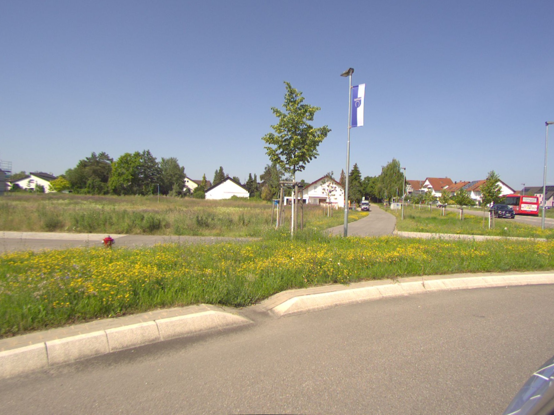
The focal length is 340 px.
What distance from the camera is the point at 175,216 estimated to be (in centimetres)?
2385

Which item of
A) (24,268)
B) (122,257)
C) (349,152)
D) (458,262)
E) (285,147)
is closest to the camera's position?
(24,268)

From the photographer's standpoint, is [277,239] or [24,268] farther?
[277,239]

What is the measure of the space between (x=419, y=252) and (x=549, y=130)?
1998 centimetres

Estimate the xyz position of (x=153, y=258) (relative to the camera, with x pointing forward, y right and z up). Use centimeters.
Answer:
(599, -218, -86)

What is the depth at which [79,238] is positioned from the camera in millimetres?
15563

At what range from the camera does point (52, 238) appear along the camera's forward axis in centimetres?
1555

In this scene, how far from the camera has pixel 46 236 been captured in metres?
16.0

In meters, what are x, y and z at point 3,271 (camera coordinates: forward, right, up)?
(4.62, -3.74, -0.84)

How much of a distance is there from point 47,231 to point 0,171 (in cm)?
6834

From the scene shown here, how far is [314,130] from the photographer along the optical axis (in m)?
9.55

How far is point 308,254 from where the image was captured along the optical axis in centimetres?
661

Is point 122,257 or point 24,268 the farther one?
point 122,257

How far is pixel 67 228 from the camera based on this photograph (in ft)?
58.4

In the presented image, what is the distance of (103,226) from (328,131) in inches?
518

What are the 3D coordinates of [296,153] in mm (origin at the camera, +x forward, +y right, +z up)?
(9357, 538, 1427)

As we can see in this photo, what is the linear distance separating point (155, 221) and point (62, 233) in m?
4.57

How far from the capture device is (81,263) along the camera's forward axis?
5.10m

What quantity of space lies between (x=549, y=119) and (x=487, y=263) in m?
19.6

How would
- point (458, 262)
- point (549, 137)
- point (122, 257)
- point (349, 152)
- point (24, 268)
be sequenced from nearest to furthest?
point (24, 268) → point (122, 257) → point (458, 262) → point (349, 152) → point (549, 137)

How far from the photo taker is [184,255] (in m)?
6.59

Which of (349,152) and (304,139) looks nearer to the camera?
(304,139)

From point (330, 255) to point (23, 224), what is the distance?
1874 cm
